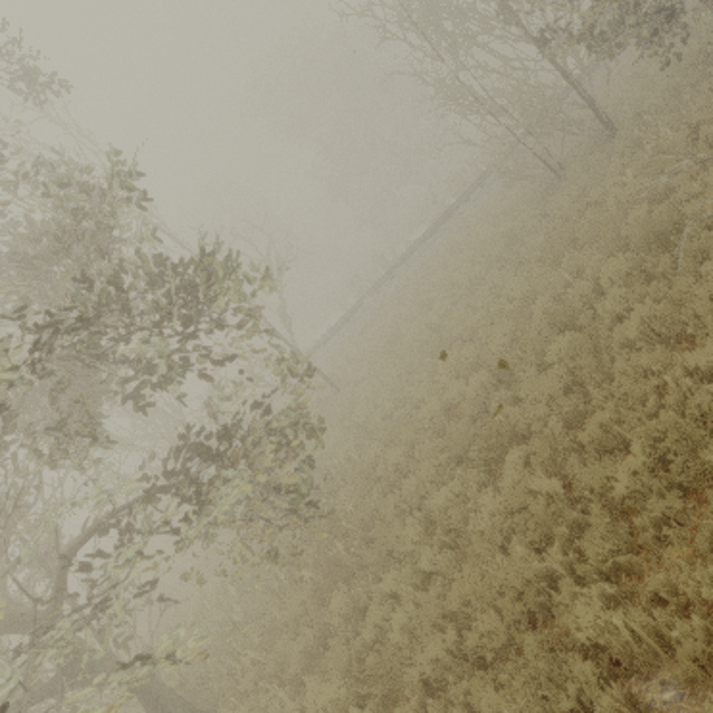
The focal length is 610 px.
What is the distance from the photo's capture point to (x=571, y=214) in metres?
13.5

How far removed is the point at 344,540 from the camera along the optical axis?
11457mm

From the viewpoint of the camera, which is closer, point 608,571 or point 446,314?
point 608,571

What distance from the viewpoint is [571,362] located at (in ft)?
29.2

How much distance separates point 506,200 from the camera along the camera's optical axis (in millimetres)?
21887

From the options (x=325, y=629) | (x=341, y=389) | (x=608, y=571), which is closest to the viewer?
(x=608, y=571)

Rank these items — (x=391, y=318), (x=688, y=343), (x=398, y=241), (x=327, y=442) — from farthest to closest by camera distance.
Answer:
(x=398, y=241) > (x=391, y=318) > (x=327, y=442) > (x=688, y=343)

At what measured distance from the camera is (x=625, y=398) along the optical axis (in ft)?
24.3

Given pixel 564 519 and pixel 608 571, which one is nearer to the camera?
pixel 608 571

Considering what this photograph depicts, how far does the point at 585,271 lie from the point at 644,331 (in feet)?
11.4

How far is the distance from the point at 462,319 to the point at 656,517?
8.64 meters

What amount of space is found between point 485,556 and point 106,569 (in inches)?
212

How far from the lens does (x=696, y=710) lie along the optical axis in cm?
457

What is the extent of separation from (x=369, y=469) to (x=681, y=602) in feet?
26.7

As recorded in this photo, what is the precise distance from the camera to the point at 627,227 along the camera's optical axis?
1064 cm

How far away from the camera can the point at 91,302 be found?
29.5 feet

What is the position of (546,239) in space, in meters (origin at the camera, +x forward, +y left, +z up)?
(14.24, -4.63, 2.87)

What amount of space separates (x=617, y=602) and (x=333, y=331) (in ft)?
82.4

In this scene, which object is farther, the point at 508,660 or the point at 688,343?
the point at 688,343

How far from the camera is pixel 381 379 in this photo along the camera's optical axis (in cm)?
1786

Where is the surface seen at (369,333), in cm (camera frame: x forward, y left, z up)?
(2418, -62, 105)

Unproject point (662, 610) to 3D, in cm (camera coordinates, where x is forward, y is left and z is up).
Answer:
(498, -241, -194)

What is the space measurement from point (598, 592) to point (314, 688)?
182 inches
